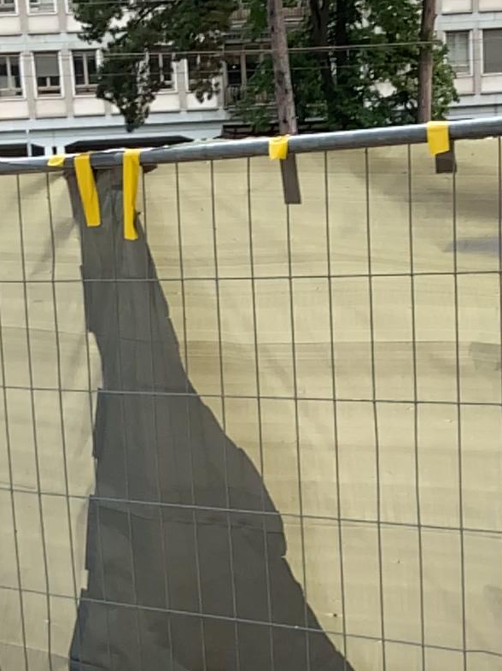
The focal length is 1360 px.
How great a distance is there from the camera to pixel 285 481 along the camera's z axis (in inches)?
141

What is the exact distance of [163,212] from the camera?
3530 millimetres

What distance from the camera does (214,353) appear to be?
11.7 ft

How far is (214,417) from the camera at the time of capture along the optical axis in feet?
11.9

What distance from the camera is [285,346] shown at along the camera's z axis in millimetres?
3473

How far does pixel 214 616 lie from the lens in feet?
11.9

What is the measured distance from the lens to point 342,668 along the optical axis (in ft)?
11.6
